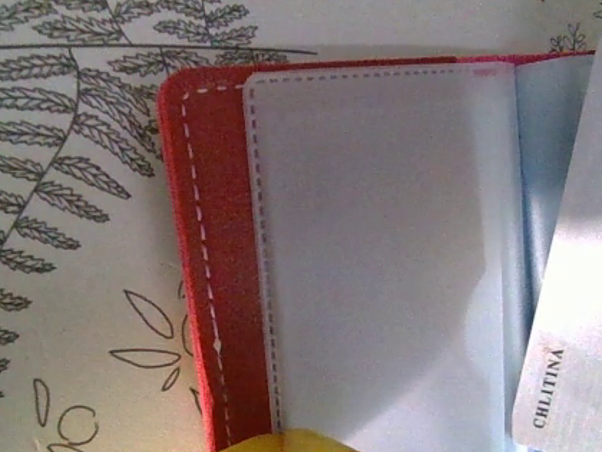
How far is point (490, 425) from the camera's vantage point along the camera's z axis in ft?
0.371

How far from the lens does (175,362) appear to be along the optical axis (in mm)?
87

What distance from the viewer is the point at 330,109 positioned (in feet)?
0.298

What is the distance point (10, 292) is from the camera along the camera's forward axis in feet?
0.244

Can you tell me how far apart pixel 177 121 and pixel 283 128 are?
16 millimetres

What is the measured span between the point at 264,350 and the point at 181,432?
1.9cm

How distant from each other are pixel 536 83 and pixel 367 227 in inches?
1.93

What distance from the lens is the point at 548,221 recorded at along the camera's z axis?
11.4 cm

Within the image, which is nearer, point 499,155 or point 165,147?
point 165,147

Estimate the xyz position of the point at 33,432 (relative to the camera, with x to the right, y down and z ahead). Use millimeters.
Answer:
(-38, 29, 76)

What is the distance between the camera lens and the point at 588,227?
0.108m

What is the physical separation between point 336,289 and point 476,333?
34 mm

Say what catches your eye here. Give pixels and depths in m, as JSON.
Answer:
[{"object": "sleeve", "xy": [384, 256], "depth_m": 0.098}]

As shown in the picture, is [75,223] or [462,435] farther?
[462,435]

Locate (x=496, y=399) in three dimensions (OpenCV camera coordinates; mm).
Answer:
(40, 35, 113)

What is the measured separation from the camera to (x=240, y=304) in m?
0.086

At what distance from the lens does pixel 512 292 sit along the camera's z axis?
11.4 centimetres
